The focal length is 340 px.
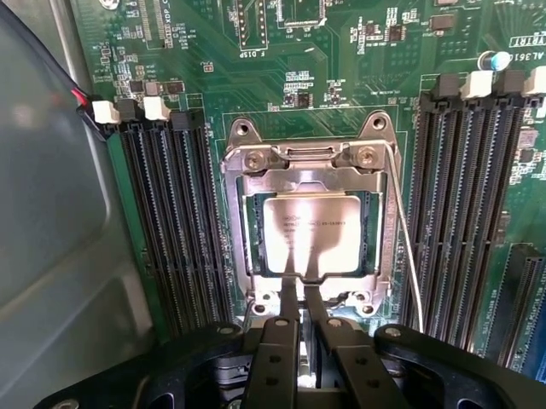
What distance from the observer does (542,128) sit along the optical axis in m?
0.131

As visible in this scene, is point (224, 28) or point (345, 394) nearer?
point (345, 394)

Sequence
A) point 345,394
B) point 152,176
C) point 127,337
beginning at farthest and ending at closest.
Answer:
1. point 127,337
2. point 152,176
3. point 345,394

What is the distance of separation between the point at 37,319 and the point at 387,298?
15.0cm

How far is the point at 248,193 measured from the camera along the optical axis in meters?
0.147

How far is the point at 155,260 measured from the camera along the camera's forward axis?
0.171 metres

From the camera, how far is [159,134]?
143mm

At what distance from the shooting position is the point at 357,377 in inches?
2.99

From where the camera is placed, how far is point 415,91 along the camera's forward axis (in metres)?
0.130

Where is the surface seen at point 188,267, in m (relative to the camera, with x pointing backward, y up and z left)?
(-0.171, -0.030, 0.043)

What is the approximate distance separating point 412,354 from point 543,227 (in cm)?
10.5

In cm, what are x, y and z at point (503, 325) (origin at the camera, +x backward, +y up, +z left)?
(-16.3, -5.8, -11.4)

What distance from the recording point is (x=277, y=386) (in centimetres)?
7.3

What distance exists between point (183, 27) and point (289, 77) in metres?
0.045

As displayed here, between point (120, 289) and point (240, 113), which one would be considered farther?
point (120, 289)

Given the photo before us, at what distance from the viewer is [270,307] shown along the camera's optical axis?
174 millimetres

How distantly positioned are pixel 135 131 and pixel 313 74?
0.075m
